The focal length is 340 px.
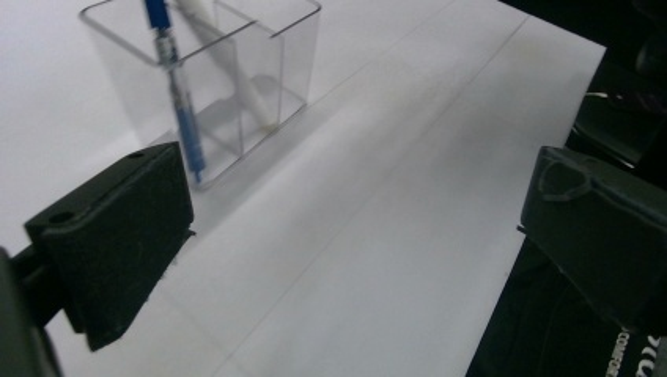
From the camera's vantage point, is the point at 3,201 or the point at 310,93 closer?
the point at 3,201

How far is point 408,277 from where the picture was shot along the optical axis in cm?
22.1

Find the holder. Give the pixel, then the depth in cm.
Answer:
(291, 63), 23.8 cm

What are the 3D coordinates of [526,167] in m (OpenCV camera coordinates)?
(0.170, -0.019, 0.300)

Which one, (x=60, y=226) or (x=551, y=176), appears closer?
(x=60, y=226)

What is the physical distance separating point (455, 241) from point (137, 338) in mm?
204

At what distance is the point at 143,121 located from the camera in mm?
204

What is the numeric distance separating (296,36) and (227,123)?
0.072m

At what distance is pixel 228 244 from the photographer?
0.213 metres

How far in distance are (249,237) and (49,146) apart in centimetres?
15.4

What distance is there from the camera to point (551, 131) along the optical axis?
13.21 inches

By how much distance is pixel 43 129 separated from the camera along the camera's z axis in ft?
0.786

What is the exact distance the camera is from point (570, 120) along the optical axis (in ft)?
1.153

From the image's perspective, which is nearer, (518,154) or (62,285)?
(62,285)

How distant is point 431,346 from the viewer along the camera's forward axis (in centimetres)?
19.8

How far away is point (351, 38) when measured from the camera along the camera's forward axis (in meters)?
0.371

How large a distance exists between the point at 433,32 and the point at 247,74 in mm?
292

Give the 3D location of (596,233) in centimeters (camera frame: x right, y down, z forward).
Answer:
(5.2, 0.9, 6.7)
